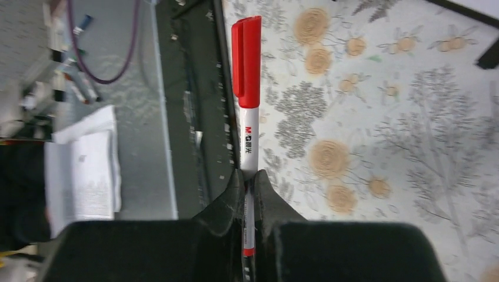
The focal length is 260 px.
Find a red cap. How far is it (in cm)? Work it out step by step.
Location: (246, 29)
Edges: (246, 17), (246, 107)
Size in the image = 107 - 17 = 90 px
Real size: about 4.0 cm
Depth = focal length * real size / size in the image = 260 * 4.0 / 90 = 11.6 cm
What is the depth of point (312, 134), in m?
0.28
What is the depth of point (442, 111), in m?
0.21
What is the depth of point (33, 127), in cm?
77.8
